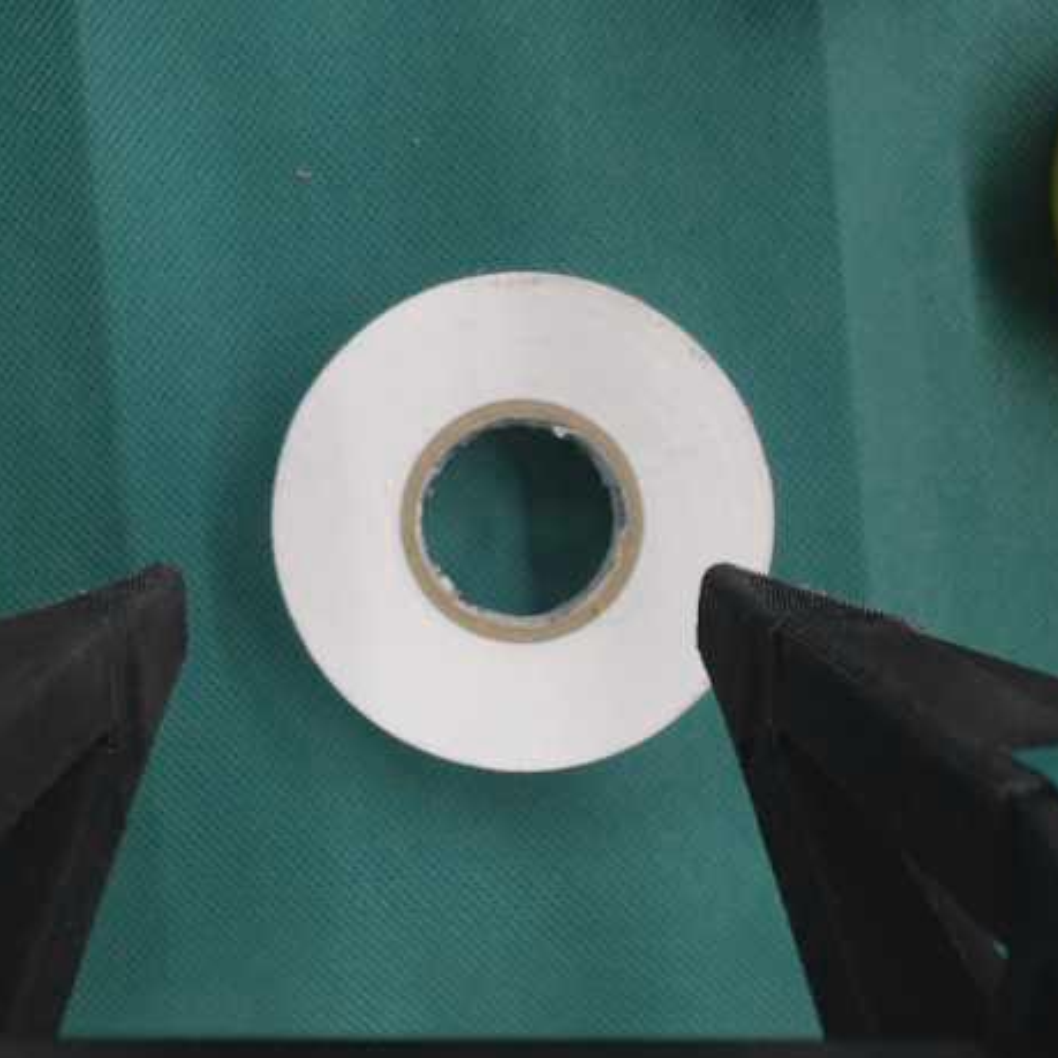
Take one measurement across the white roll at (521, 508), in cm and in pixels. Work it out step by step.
Actual span ≈ 7.6 cm
Endpoints: (401, 741), (631, 299)
Span in the image = sqrt((631 - 401)^2 + (741 - 299)^2) = 498 px
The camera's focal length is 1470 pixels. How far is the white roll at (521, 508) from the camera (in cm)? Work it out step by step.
Distance = focal length * actual span / span in the image = 1470 * 7.6 / 498 = 22.4 cm
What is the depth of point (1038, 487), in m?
0.240
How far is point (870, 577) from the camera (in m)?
0.240
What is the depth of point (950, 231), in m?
0.241
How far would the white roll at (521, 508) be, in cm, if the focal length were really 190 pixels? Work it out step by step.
Distance = focal length * actual span / span in the image = 190 * 7.6 / 498 = 2.9 cm
